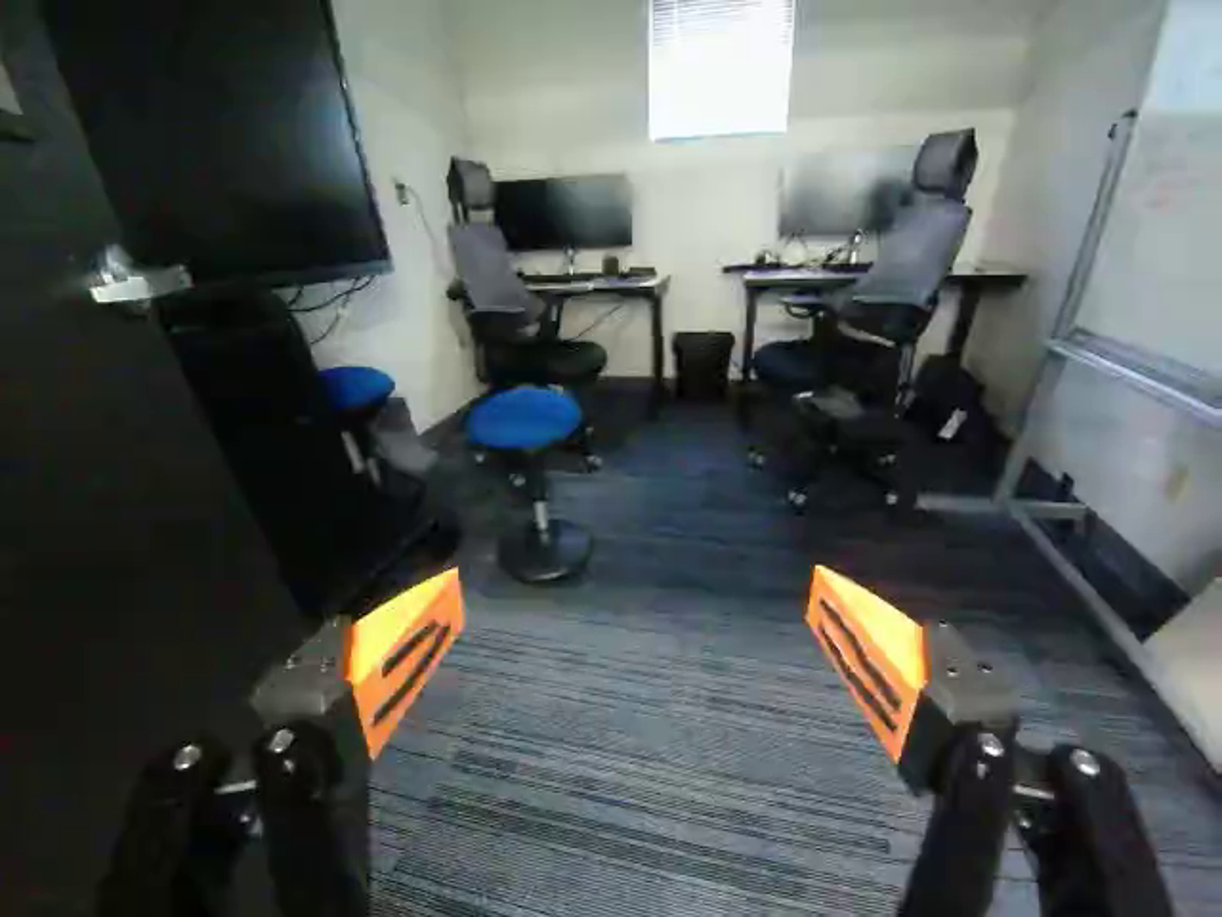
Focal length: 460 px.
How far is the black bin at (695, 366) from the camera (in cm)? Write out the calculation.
Physical size ≈ 32.2 cm
Opposite edges: (676, 366), (728, 366)
Size in pixels = 728 − 676 = 52 px
Depth = focal length × physical size ÷ size in pixels = 460 × 32.2 ÷ 52 = 284.8 cm
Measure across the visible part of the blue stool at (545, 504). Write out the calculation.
Physical size ≈ 61.6 cm
Opposite edges: (515, 388), (564, 577)
Size in pixels = √((564 − 515)² + (577 − 388)²) = 195 px
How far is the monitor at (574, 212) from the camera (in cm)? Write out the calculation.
Physical size ≈ 79.4 cm
Opposite edges: (497, 215), (631, 210)
Size in pixels = √((631 − 497)² + (215 − 210)²) = 134 px
Depth = focal length × physical size ÷ size in pixels = 460 × 79.4 ÷ 134 = 272.6 cm
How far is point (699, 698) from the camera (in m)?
1.12
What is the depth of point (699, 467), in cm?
216.0
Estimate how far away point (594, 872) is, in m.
0.82
